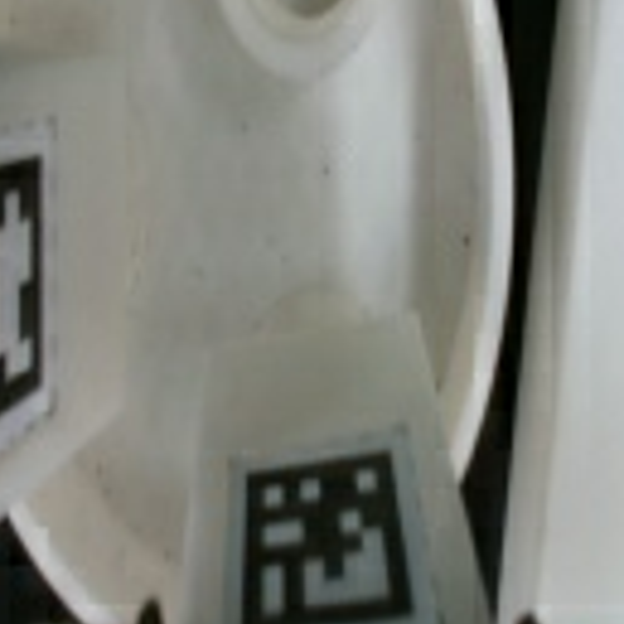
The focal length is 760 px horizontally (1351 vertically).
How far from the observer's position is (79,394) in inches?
5.89

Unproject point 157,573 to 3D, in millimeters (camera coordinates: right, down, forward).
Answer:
(-34, 32, 166)

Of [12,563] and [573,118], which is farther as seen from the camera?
[12,563]

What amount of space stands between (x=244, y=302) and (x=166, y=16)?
0.121ft

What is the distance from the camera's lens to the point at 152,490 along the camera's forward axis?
168 mm

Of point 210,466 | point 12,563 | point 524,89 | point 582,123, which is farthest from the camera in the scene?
point 12,563

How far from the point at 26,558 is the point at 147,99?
6.9 centimetres

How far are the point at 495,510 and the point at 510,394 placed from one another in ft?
0.049

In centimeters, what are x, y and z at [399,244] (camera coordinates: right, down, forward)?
(1.8, -0.8, 15.4)

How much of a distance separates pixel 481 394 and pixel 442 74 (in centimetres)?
3.6

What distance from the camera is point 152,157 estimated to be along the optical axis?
0.159 metres

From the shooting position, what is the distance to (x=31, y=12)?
157 mm

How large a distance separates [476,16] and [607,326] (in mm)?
38

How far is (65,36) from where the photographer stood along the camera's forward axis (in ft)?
0.514

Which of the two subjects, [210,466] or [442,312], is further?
[442,312]

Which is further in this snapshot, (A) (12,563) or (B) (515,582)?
(A) (12,563)

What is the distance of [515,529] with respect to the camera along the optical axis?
14.4cm

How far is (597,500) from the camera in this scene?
0.133 meters

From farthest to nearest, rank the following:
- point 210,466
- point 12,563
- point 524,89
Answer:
point 12,563, point 524,89, point 210,466

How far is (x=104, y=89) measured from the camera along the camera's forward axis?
0.150 meters

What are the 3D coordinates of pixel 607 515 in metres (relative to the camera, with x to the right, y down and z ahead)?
(0.051, 0.020, 0.133)

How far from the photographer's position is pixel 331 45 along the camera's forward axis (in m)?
0.146

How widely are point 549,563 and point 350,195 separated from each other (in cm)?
5.4
